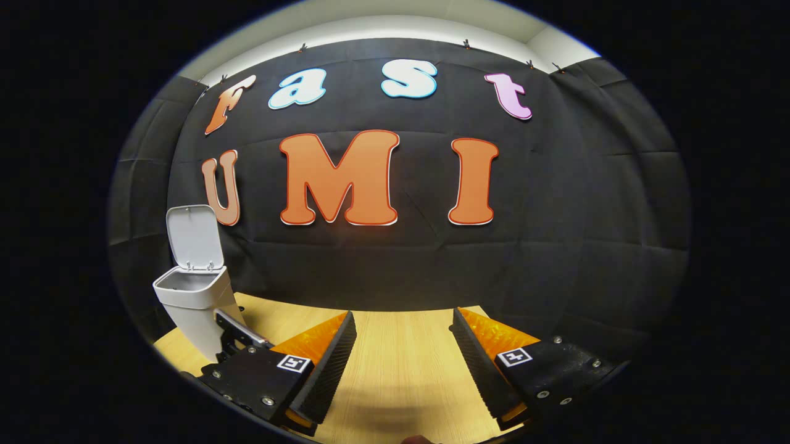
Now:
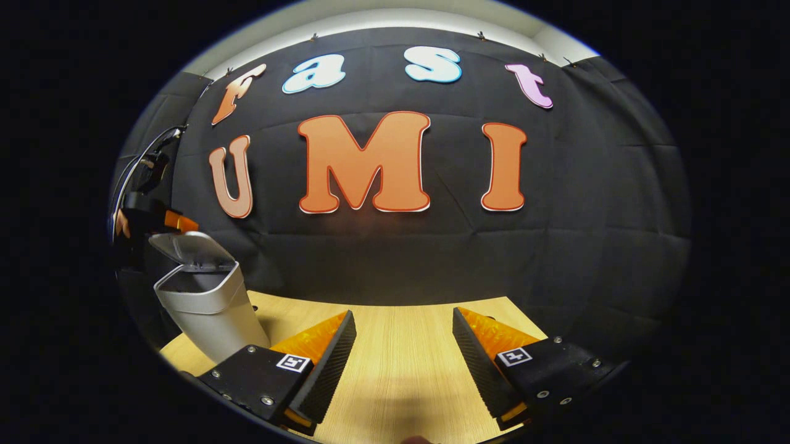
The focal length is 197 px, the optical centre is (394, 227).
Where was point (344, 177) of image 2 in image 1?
[319, 192]
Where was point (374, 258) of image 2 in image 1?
[348, 267]
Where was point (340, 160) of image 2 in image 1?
[316, 177]
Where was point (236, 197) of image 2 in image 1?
[225, 206]
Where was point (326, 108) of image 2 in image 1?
[305, 126]
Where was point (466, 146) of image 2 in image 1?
[435, 162]
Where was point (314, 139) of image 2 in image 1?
[293, 156]
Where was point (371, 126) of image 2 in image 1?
[345, 145]
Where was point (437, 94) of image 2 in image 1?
[410, 110]
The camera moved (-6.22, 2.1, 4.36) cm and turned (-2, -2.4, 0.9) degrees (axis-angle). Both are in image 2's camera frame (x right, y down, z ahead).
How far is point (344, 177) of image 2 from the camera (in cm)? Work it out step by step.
Same point in image 1: (319, 192)
Lens distortion: too large to triangulate
Estimated depth ~ 49.7 cm
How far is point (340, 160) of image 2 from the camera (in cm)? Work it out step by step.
Same point in image 1: (316, 177)
Lens distortion: too large to triangulate
Estimated depth ~ 48.3 cm
